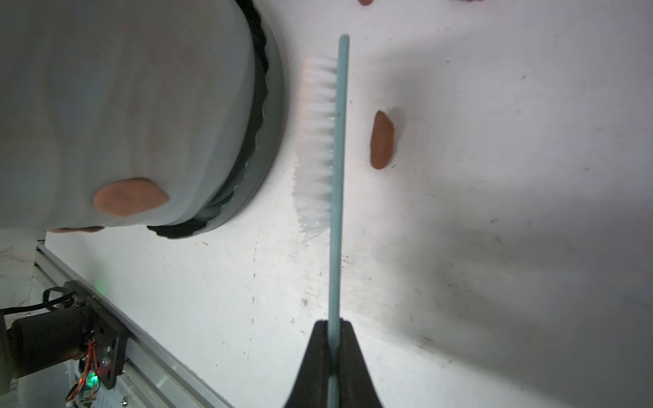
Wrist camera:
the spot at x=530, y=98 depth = 11.6 centimeters
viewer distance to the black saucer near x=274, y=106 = 17.7 centimeters
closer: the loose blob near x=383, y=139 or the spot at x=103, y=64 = the spot at x=103, y=64
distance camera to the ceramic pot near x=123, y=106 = 10.6 centimeters
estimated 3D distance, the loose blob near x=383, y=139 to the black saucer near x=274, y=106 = 8.9 centimeters
